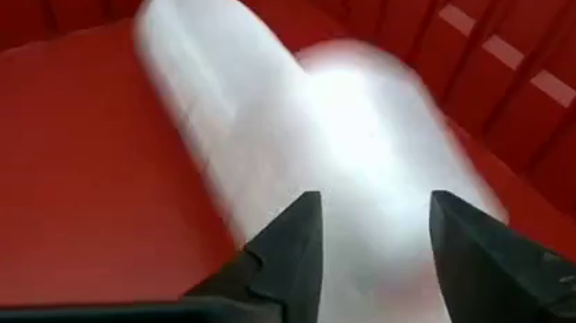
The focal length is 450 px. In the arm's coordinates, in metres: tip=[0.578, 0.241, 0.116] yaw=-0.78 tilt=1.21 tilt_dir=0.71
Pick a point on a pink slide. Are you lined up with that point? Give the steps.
Pink slide: pixel (304, 111)
Spot straight below the gripper: (347, 279)
Gap right in the picture: about -0.018 m
Gap up in the picture: about 0.051 m
Picture right, in the arm's axes = (cos(yaw), sin(yaw)) = (cos(-0.78), sin(-0.78)) = (0.711, -0.703)
Picture up, in the arm's axes = (-sin(yaw), cos(yaw)) = (0.703, 0.711)
Move = gap right * picture right + gap up * picture up = -0.018 * (0.711, -0.703) + 0.051 * (0.703, 0.711) = (0.023, 0.049) m
Target = tip + move = (0.578, 0.241) + (0.023, 0.049) = (0.601, 0.290) m
Length of the move = sqrt(0.023^2 + 0.049^2) = 0.054 m
Lined up (within 0.02 m)? 0.054 >= 0.02, so no
